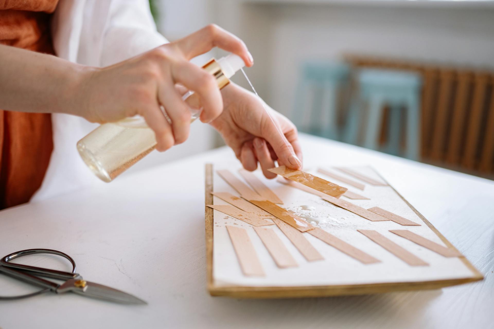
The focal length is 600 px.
Input: Quick question, how long is the pump dispenser? Tell me briefly.
Output: 6.3 inches, roughly.
Input: Before I do anything, I need to know how wide the pump dispenser is. Tell me briefly.
Output: About 1.3 inches.
Input: Do you think the pump dispenser or the wooden board is closer to the camera? Tell me briefly.
Output: The wooden board is the nearer one.
Input: Give the depth of the pale wooden stick @ (426, 243) relative to the camera. Tell me briefly.
Output: It's about 18.4 inches away.
